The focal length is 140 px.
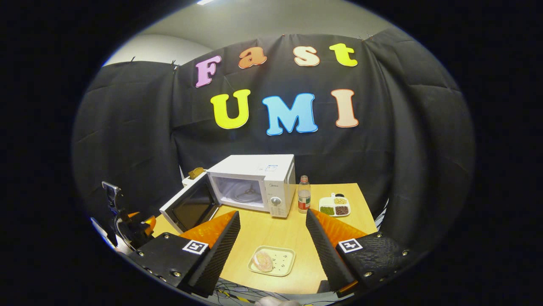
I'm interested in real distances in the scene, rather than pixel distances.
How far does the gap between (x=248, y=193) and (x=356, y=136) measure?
0.80m

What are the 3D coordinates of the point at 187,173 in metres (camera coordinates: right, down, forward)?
(-0.743, 0.174, 1.024)

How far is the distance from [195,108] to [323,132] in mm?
1033

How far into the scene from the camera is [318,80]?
74.2cm

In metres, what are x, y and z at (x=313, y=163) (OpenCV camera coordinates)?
(0.288, 0.060, 0.912)

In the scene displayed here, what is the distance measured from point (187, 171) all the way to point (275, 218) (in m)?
0.90

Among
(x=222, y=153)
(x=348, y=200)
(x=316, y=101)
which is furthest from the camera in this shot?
(x=222, y=153)

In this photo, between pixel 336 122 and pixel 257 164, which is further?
pixel 336 122

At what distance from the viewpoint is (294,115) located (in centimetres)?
84.9

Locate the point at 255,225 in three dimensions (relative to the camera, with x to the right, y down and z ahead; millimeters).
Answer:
(-75, 349, 534)

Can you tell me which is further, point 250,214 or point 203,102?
point 203,102

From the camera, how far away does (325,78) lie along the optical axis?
72.5cm

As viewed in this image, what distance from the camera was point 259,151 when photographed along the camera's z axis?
0.97 meters

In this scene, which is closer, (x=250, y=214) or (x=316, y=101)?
(x=250, y=214)

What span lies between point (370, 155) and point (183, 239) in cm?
105.2

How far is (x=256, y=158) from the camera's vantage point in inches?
29.26

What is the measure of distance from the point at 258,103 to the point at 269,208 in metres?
0.74

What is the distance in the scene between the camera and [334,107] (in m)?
0.78

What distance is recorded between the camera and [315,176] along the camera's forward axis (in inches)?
36.63

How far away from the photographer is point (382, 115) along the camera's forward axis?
0.67 metres

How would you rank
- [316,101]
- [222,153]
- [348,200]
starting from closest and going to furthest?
1. [348,200]
2. [316,101]
3. [222,153]

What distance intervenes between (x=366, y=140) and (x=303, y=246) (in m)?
0.82

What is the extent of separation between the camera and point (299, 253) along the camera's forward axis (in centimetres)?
35.8
